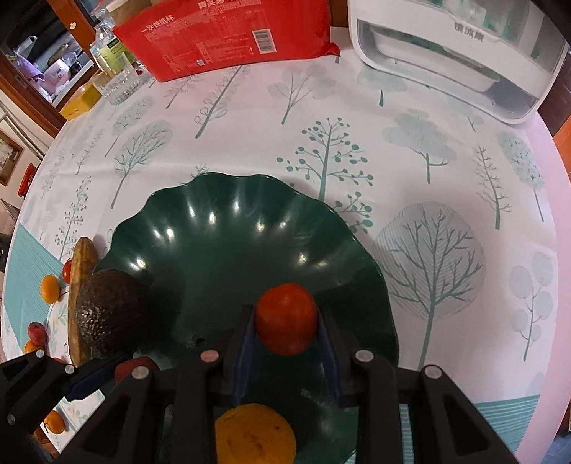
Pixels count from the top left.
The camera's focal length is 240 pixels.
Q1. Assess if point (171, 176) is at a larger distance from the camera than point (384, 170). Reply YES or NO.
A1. YES.

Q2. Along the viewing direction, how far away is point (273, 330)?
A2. About 10.2 cm.

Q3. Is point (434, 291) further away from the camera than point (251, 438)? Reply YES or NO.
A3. YES.

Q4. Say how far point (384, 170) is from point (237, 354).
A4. About 16.6 cm.

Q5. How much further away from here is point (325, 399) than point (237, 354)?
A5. About 3.4 cm.

